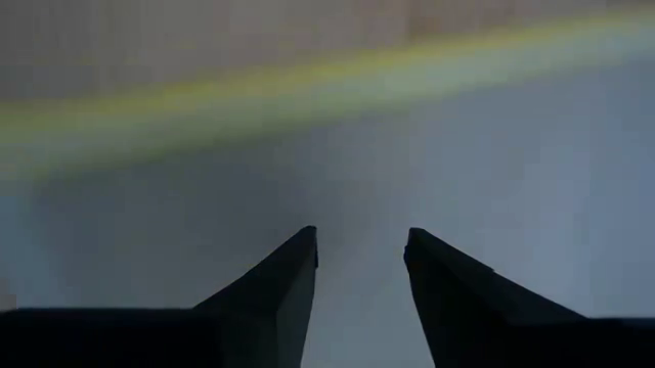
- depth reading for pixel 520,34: 12.6 centimetres
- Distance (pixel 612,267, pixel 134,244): 20.5 centimetres
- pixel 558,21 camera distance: 13.0 centimetres
